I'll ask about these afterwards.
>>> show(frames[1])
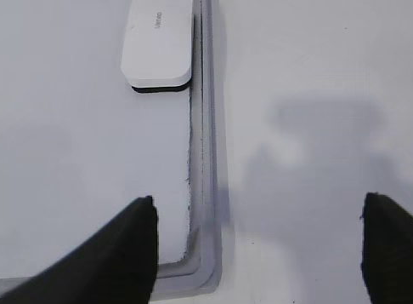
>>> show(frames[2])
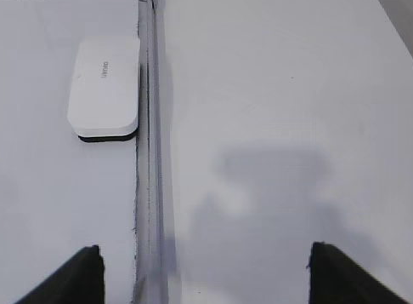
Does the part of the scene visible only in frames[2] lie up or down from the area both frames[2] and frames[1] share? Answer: up
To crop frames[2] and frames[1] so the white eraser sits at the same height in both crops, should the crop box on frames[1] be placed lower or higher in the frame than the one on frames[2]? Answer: higher
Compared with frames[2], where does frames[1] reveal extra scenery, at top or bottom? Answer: bottom
